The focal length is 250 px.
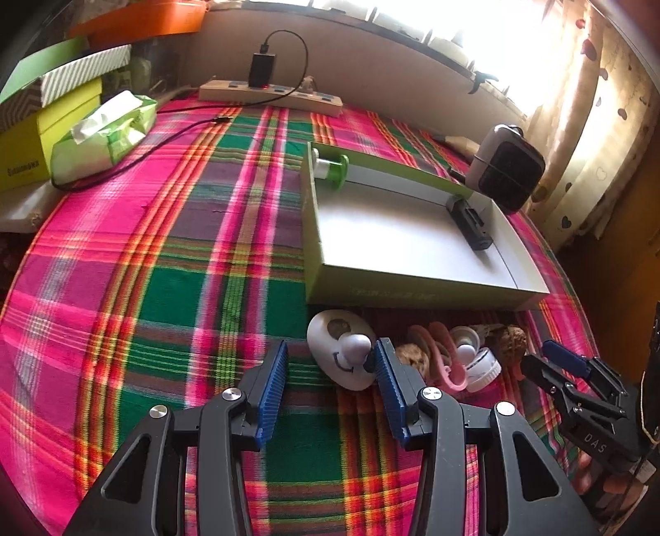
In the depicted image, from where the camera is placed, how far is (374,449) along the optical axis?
10.7 cm

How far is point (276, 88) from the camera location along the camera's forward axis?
349 millimetres

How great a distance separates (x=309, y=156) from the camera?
0.181 meters

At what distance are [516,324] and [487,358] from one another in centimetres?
11.0

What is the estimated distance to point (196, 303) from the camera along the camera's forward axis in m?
0.128

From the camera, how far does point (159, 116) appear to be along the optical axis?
0.811ft

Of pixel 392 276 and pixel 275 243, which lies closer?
pixel 392 276

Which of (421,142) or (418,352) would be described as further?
(421,142)

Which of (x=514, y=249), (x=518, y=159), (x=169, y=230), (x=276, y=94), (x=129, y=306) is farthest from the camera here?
(x=276, y=94)

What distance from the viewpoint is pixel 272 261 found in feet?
0.519

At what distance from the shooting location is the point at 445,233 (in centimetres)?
23.7

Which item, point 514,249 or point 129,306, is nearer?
point 129,306

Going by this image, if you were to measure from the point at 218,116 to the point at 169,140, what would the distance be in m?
0.100

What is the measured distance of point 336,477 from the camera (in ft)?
0.311

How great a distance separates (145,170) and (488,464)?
0.300m

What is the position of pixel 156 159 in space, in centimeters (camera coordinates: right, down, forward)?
(-17.3, -12.1, 18.9)

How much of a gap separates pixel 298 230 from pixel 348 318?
8.1cm

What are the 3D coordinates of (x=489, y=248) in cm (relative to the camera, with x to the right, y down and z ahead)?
(18.8, -3.8, 25.4)

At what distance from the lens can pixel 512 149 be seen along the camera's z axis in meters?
0.262

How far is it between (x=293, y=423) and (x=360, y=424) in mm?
35

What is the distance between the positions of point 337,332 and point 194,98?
47.1cm

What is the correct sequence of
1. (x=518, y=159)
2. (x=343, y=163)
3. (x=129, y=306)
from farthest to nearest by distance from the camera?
(x=518, y=159) → (x=343, y=163) → (x=129, y=306)

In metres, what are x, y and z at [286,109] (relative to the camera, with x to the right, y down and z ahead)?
(-0.071, -0.278, 0.343)
